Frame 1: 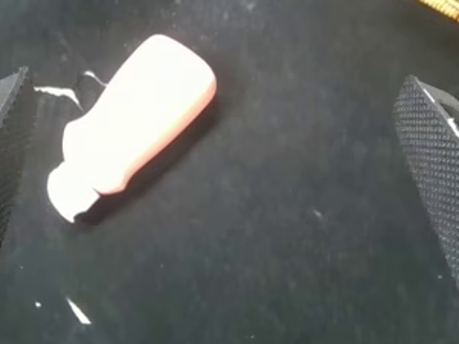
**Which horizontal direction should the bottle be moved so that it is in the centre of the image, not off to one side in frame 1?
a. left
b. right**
b. right

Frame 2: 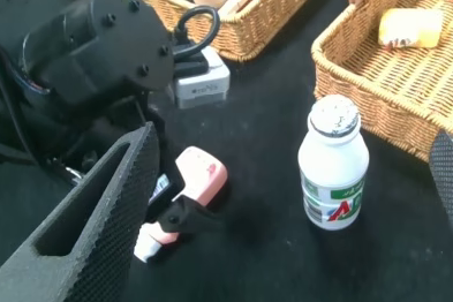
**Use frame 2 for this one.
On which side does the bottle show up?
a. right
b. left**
a. right

